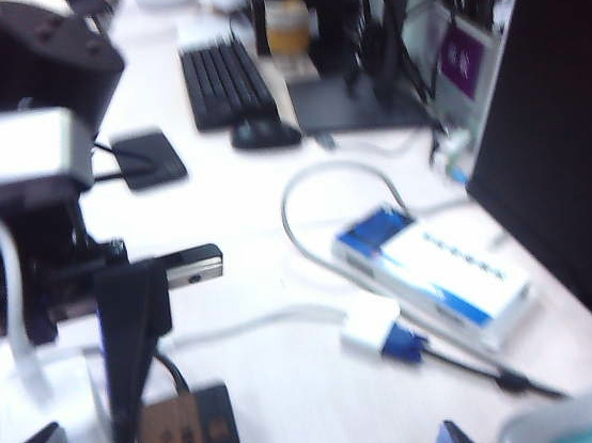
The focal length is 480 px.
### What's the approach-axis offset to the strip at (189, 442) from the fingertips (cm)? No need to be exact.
16cm

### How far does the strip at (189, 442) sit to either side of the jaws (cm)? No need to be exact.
left 7cm

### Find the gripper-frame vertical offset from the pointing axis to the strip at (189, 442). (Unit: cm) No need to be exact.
down 23cm

